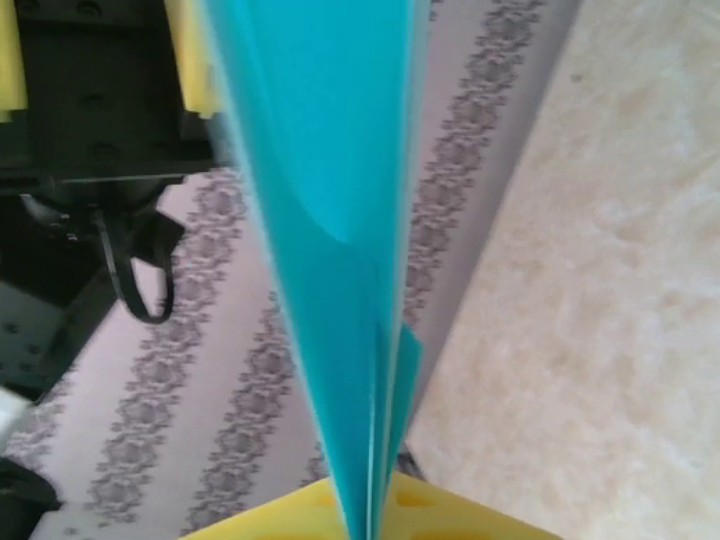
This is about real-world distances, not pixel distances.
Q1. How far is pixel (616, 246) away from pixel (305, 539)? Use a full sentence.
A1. The distance from pixel (616, 246) to pixel (305, 539) is 42.9 cm.

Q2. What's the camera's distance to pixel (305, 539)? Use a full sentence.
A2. Seen from the camera, pixel (305, 539) lies at a depth of 6.9 cm.

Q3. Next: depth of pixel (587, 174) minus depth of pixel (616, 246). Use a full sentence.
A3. Subtracting the depth of pixel (616, 246) from that of pixel (587, 174) gives 9.2 cm.

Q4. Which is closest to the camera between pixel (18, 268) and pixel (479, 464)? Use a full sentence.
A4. Pixel (18, 268) and pixel (479, 464) differ in depth, and the closer of them is pixel (18, 268).

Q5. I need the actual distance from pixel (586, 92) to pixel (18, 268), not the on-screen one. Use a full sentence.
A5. The 3D distance between pixel (586, 92) and pixel (18, 268) comes to 57.4 cm.

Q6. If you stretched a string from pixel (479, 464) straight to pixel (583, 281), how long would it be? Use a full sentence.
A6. The distance separating pixel (479, 464) and pixel (583, 281) is roughly 19.6 cm.

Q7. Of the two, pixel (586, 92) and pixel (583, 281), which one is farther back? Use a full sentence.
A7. Between pixel (586, 92) and pixel (583, 281), the greater distance from the camera belongs to pixel (586, 92).

